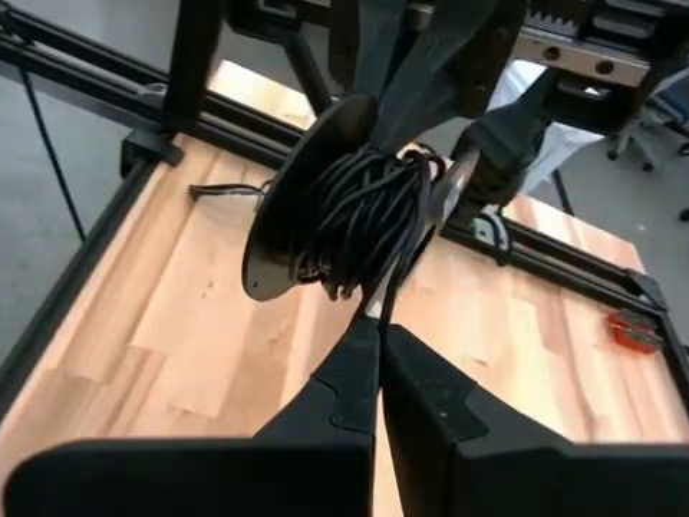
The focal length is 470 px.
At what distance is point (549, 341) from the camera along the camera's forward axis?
585mm

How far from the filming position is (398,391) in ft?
0.272

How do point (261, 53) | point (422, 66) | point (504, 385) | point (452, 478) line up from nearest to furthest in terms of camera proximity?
point (452, 478) < point (422, 66) < point (504, 385) < point (261, 53)

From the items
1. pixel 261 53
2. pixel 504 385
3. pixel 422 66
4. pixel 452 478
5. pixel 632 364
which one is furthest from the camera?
pixel 261 53

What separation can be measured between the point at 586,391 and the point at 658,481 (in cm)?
60.1

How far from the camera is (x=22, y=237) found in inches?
45.57

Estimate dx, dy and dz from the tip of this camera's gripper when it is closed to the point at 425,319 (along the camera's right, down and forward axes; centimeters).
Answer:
(8.2, 4.9, 41.0)

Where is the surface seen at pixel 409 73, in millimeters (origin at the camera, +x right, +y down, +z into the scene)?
(21, -59, 150)

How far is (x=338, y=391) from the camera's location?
0.231 feet

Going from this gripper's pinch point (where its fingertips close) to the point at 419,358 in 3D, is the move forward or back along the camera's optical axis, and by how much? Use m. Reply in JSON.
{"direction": "back", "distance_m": 0.024}

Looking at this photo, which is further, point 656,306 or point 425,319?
point 656,306

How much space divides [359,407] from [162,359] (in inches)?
13.68

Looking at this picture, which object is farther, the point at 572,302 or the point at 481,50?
the point at 572,302

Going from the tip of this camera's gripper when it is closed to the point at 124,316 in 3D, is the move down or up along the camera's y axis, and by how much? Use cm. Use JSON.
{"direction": "down", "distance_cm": 2.9}

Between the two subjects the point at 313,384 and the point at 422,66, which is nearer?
the point at 313,384

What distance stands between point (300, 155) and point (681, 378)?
72.9cm

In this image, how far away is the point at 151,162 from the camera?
1.612 feet

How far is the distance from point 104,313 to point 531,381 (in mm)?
448

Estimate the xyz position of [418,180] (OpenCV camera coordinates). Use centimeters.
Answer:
(2.0, -2.1, 12.5)

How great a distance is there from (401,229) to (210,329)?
32.3cm

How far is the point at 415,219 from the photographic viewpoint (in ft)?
0.401

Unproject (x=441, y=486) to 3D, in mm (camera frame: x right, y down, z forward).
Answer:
(13, 31, 64)

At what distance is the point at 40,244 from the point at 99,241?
3.070 feet

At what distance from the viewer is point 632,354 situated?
2.105ft

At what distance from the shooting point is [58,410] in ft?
1.053

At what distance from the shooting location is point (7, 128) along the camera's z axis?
1333 mm

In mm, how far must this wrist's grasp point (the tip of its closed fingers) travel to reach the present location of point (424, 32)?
108
